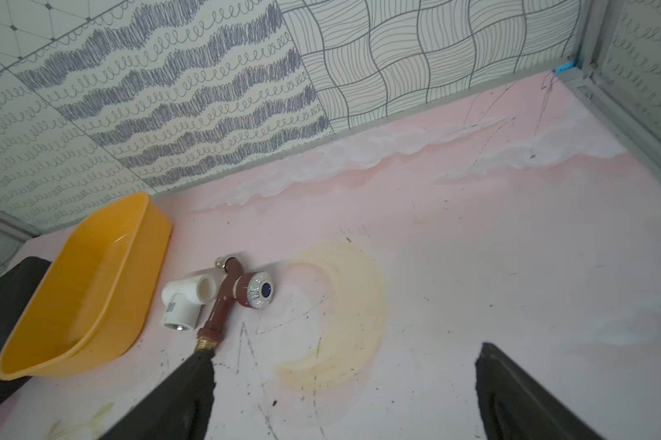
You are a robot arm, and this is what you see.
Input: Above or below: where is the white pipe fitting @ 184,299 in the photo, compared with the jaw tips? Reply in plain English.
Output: In the photo, the white pipe fitting @ 184,299 is above the jaw tips.
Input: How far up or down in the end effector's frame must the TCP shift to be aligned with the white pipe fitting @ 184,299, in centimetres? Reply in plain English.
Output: The gripper's vertical error to the white pipe fitting @ 184,299, expressed in its own frame, is 16.0 cm down.
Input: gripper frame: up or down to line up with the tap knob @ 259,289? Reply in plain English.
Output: To aim directly at the tap knob @ 259,289, the end effector must shift, in its own frame, down.
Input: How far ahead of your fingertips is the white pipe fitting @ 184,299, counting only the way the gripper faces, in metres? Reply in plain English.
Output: The axial distance from the jaws to the white pipe fitting @ 184,299 is 0.187 m.
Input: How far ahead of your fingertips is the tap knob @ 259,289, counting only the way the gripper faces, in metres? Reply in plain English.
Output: The axial distance from the jaws to the tap knob @ 259,289 is 0.173 m.
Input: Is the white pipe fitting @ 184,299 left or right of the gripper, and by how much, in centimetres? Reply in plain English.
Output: The off-center distance of the white pipe fitting @ 184,299 from the gripper centerline is 19.2 cm to the left.
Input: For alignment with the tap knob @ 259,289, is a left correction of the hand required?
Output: yes
